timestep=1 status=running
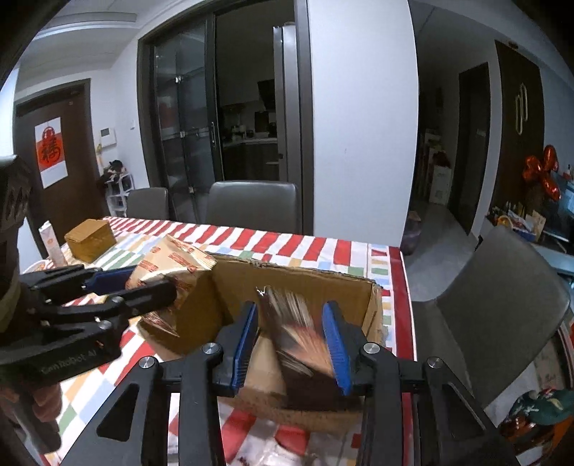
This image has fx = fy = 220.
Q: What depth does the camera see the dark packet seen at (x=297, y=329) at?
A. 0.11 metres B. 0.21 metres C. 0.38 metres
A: A
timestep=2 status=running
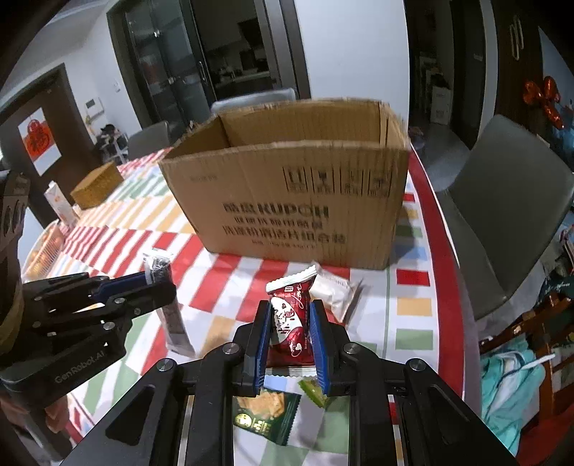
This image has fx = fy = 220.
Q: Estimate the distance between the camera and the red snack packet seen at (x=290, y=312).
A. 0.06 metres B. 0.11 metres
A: B
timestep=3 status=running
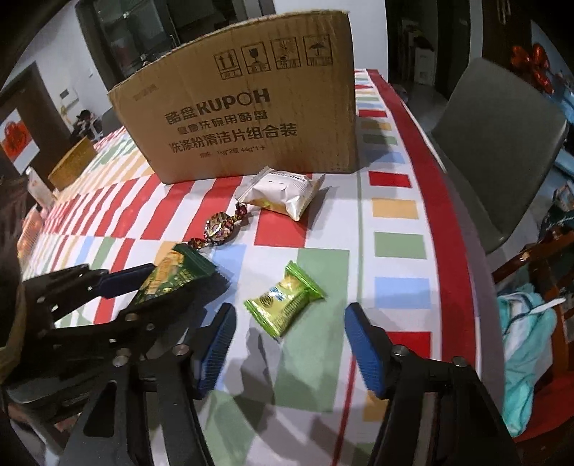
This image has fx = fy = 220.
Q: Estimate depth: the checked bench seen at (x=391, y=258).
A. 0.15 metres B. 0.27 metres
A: A
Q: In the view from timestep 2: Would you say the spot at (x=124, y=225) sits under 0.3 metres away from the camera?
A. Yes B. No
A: B
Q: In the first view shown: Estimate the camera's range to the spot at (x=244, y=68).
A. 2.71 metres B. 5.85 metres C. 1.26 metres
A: A
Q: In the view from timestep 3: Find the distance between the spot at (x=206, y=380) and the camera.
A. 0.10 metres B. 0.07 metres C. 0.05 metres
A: B
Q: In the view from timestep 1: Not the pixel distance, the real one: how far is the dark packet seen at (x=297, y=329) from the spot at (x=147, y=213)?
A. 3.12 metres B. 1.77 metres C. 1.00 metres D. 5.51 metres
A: C
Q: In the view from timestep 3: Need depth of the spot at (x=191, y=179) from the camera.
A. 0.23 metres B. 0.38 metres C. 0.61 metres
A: A
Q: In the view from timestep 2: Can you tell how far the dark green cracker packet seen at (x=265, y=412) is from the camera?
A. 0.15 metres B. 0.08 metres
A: A
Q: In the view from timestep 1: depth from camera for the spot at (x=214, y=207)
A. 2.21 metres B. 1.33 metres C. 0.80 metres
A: C
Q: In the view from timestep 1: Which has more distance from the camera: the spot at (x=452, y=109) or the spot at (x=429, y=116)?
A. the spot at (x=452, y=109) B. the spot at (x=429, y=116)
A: B
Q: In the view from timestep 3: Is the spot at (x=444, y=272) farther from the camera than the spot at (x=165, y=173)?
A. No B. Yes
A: A
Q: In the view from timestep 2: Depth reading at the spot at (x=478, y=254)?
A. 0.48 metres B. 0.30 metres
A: A
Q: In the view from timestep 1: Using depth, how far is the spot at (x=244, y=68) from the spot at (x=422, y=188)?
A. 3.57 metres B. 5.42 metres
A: A
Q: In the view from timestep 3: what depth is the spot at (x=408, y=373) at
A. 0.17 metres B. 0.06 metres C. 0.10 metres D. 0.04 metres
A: B
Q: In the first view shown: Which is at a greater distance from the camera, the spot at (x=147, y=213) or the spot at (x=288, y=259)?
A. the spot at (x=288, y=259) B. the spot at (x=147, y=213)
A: B
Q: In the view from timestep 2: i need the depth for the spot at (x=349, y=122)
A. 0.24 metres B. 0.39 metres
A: A
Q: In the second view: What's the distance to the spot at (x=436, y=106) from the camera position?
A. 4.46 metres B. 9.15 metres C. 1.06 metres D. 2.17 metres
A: D
